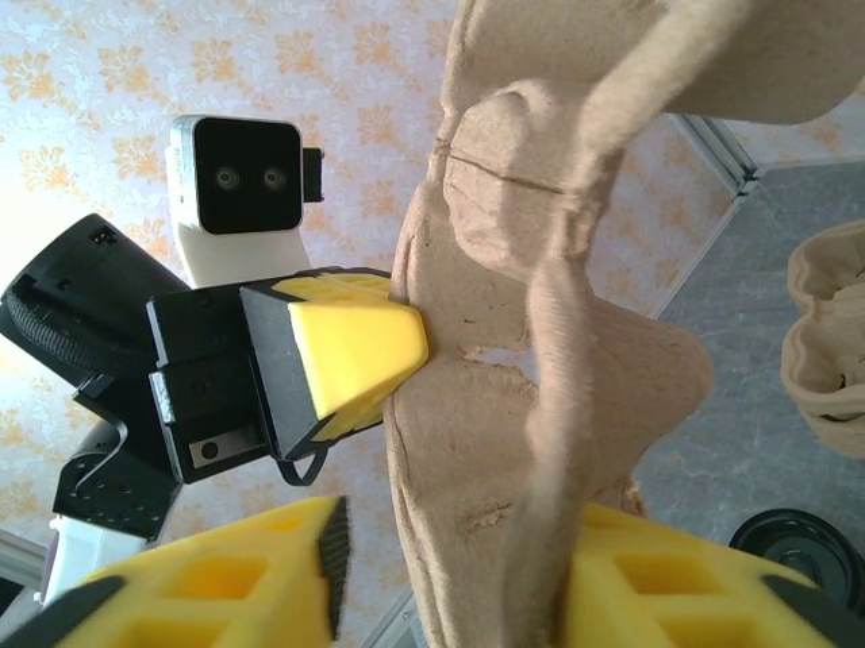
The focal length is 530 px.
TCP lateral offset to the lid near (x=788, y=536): 274 mm to the right
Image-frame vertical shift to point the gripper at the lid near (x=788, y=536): down
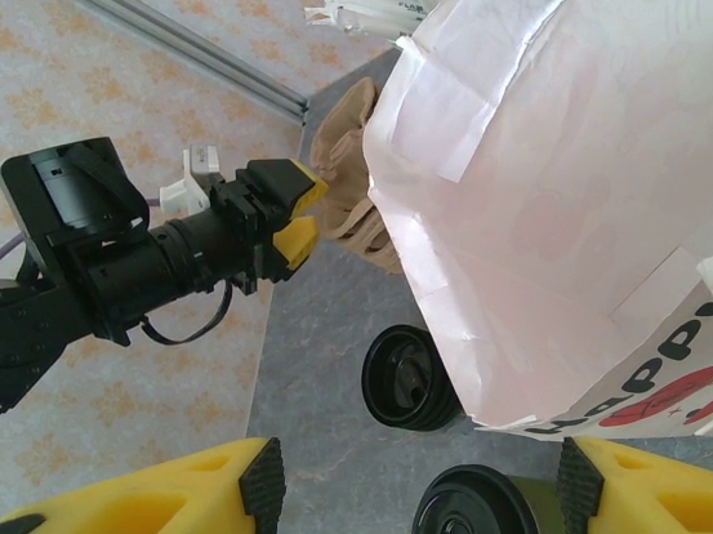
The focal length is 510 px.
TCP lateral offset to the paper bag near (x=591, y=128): 92 mm to the right
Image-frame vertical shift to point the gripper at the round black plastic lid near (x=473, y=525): down
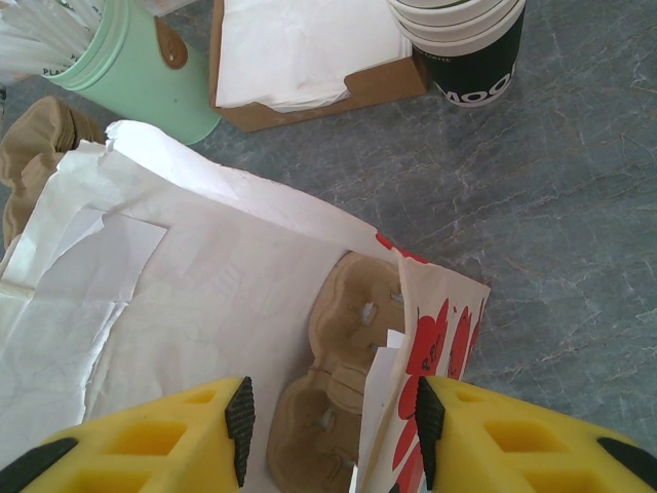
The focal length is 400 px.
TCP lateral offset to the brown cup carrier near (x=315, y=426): 15 mm to the left
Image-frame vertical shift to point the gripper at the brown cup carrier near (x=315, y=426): down
